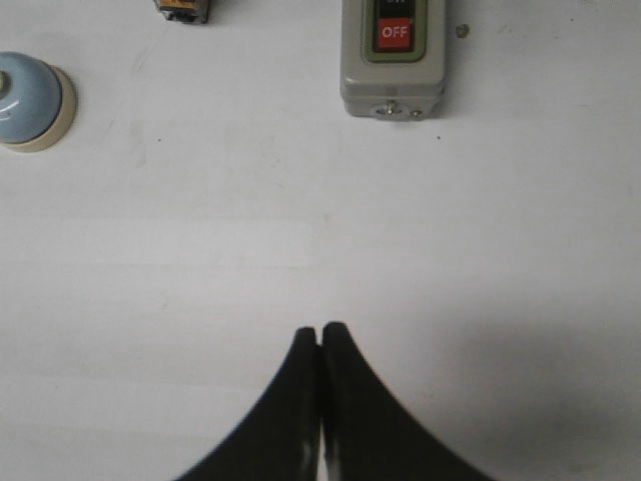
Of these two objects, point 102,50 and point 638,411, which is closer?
point 638,411

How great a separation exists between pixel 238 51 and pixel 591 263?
259 millimetres

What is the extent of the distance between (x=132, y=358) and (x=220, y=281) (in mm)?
71

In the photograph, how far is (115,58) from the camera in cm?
33.9

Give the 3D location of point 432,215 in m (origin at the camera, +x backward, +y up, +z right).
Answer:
(-0.308, 0.008, 0.072)

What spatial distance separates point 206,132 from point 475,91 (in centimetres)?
17.6

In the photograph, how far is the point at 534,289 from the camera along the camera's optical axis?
0.295m

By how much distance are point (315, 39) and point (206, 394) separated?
23.8cm

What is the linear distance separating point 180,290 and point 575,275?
0.787ft

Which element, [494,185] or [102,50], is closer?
[494,185]

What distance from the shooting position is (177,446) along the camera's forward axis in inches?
11.73

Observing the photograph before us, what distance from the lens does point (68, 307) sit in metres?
0.315

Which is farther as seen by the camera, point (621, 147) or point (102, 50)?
point (102, 50)

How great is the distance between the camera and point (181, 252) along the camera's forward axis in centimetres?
31.5

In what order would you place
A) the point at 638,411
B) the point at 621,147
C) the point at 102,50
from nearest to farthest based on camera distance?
the point at 638,411 → the point at 621,147 → the point at 102,50

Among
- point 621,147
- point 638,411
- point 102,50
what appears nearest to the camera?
point 638,411

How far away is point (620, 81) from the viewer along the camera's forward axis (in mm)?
312

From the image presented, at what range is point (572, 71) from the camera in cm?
31.5

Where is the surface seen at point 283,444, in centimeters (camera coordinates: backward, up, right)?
(-6.9, -3.0, -0.5)

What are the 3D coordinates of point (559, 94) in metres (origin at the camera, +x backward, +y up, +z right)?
(-0.313, 0.084, 0.152)

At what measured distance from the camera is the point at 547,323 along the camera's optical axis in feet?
0.958

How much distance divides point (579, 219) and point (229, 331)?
0.223 m

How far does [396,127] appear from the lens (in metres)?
0.318
